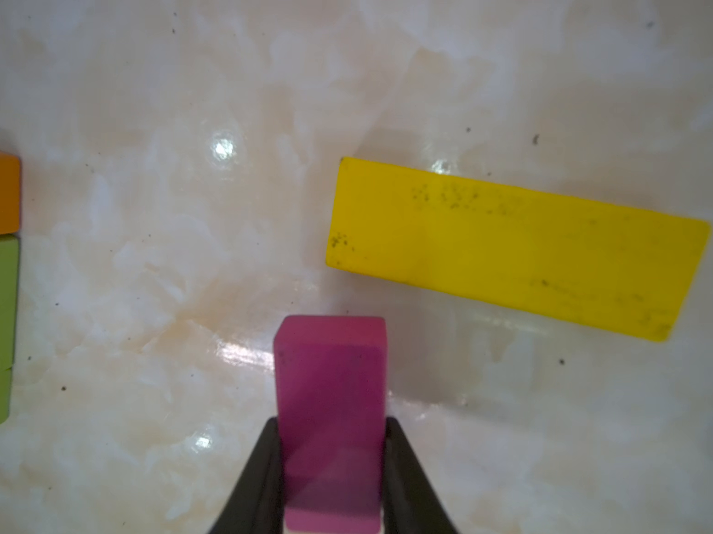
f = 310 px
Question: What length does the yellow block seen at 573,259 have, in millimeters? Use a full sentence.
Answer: At full length, the yellow block seen at 573,259 measures close to 93 millimetres.

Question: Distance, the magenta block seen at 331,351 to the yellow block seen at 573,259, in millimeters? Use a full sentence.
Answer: The Euclidean distance from the magenta block seen at 331,351 to the yellow block seen at 573,259 measures 67 millimetres.

